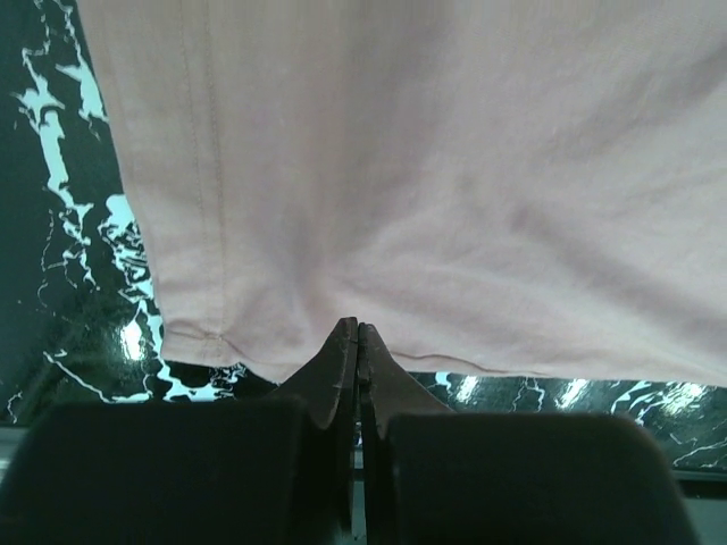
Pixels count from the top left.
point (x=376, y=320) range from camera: 0.188 meters
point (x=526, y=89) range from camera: 0.130 meters
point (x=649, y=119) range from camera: 0.137 meters
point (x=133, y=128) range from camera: 0.135 meters
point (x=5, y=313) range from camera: 0.186 meters
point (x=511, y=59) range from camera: 0.125 meters
